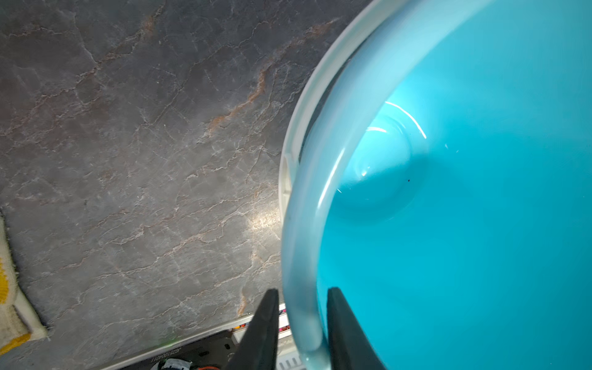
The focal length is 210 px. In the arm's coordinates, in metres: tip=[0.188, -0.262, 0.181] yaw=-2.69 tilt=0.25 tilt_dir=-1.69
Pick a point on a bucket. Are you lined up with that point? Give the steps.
Bucket: pixel (436, 172)
Going straight down, the gripper lands at: (299, 300)
Error right in the image ≈ 0.128 m
Error up in the image ≈ 0.035 m
Image right, in the arm's axes = (cos(yaw), sin(yaw)) = (cos(-2.69), sin(-2.69)) = (-0.900, -0.436)
Image up, in the arm's axes = (-sin(yaw), cos(yaw)) = (0.436, -0.900)
Move = error right * image right + error up * image up = 0.128 * (-0.900, -0.436) + 0.035 * (0.436, -0.900) = (-0.100, -0.087) m
Target = tip + move = (0.188, -0.262) + (-0.100, -0.087) = (0.088, -0.349) m
Length of the move = sqrt((-0.100)^2 + (-0.087)^2) = 0.133 m
Lined up (within 0.02 m)? 0.133 >= 0.02, so no
